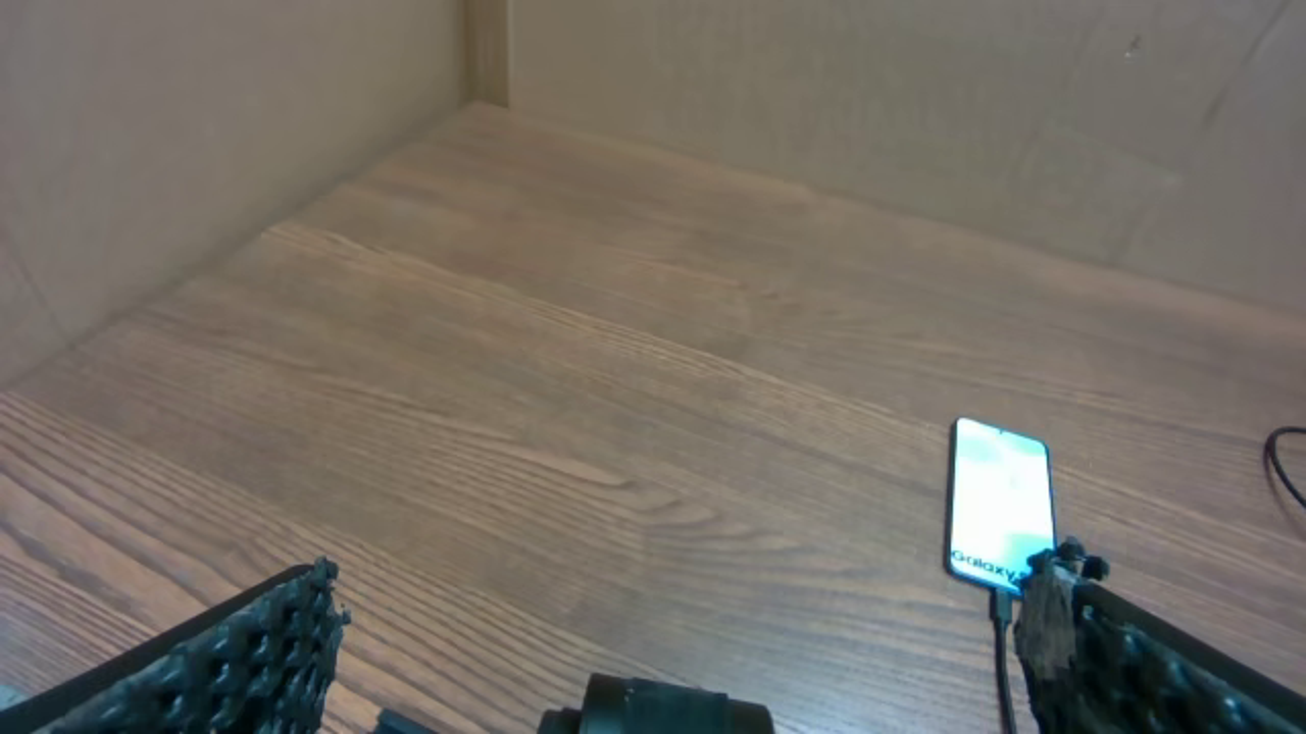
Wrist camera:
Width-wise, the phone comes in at 8.0 centimetres.
